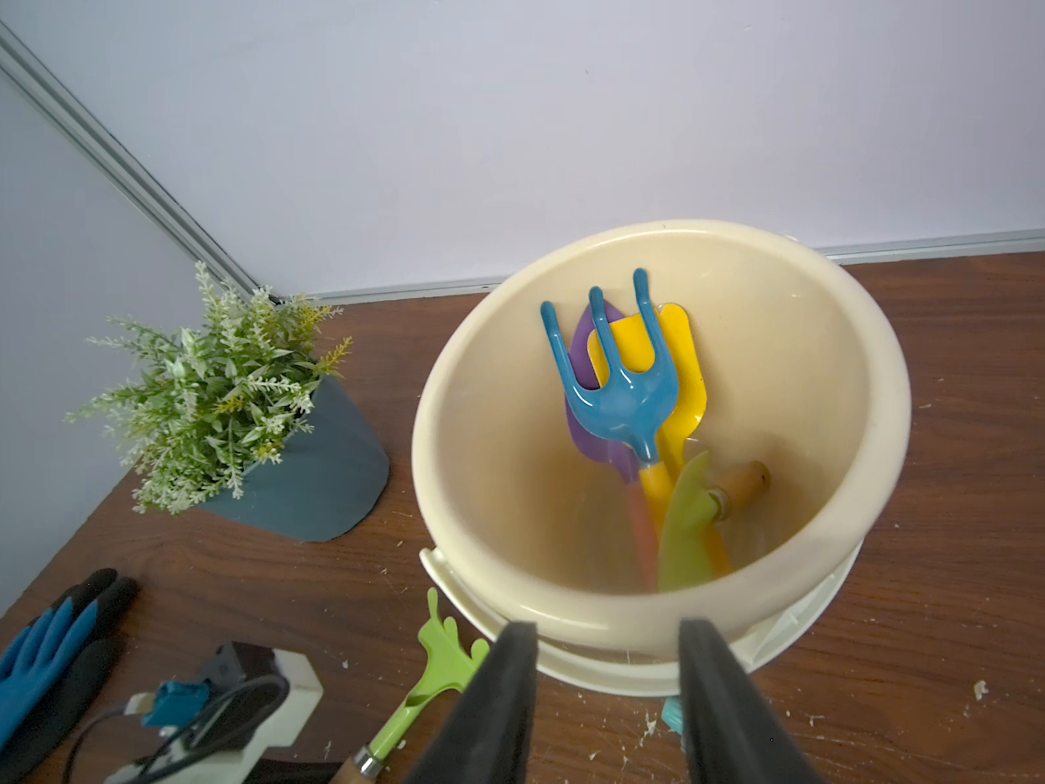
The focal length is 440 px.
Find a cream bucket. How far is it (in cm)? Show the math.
Position in the image: (803, 366)
Opposite edges: (451, 337), (854, 557)
Size in pixels = √((854 - 451)² + (557 - 337)²) = 459 px
Physical size ≈ 22.0 cm
Depth = focal length · physical size / size in pixels = 440 · 22.0 / 459 = 21.1 cm
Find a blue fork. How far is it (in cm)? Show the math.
Position in the image: (620, 412)
Opposite edges: (577, 420), (677, 390)
Size in pixels = √((677 - 577)² + (420 - 390)²) = 104 px
Physical size ≈ 6.3 cm
Depth = focal length · physical size / size in pixels = 440 · 6.3 / 104 = 26.7 cm
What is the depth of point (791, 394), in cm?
24.0
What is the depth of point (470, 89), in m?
0.441
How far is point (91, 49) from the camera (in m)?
0.478
